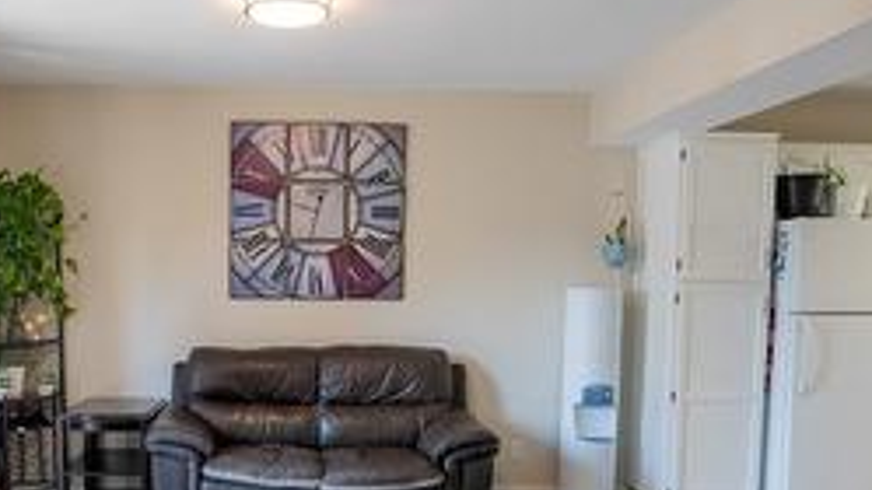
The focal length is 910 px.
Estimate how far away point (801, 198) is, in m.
4.90
